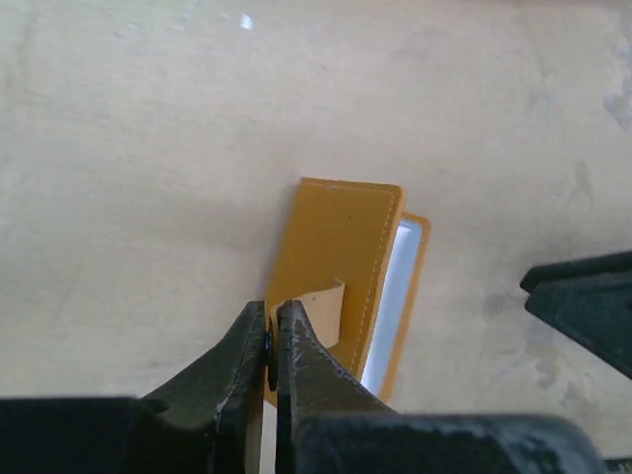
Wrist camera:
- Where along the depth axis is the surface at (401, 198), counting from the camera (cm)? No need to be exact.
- Somewhere near 19 centimetres.
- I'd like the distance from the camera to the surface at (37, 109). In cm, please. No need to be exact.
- 20 centimetres, roughly.
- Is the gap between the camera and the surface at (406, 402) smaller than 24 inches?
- yes
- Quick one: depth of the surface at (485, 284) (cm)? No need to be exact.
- It's about 30 centimetres away.
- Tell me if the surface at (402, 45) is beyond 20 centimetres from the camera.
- yes
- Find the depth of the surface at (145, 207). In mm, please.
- Roughly 222 millimetres.
